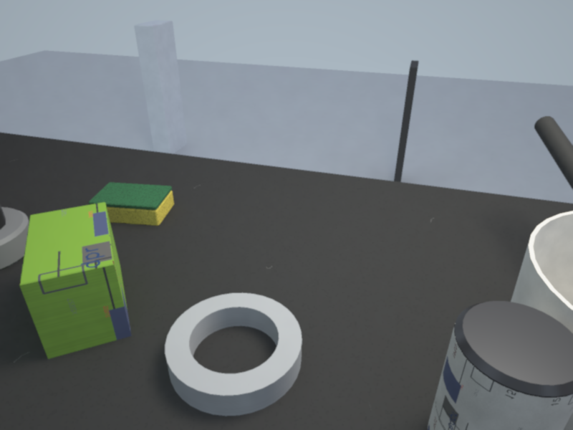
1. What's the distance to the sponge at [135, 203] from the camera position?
56.8 cm
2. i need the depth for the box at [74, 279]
36.0 cm
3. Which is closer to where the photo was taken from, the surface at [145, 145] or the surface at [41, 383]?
the surface at [41, 383]
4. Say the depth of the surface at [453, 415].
27.7 cm
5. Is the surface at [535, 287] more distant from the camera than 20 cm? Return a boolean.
true
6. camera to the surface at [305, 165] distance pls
253.9 cm
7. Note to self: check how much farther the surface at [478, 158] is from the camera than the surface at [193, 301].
218.3 cm
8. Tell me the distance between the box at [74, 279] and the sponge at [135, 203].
21.9 cm
